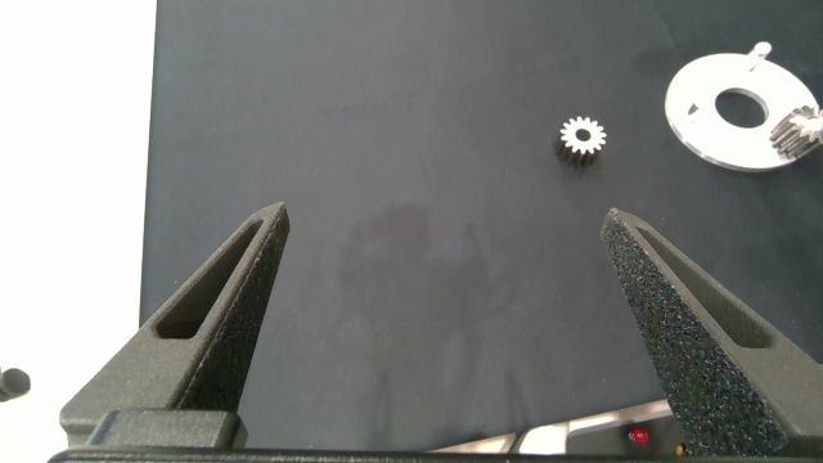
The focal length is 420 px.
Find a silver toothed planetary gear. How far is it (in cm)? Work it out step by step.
Position in the image: (581, 142)
Edges: (575, 164), (587, 118)
Span in the image = √((587 − 575)² + (164 − 118)²) = 48 px
Actual span ≈ 4.6 cm
Depth = focal length × actual span ÷ span in the image = 420 × 4.6 ÷ 48 = 40.2 cm
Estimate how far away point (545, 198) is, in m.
0.408
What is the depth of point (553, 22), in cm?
49.2
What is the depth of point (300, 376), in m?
0.363
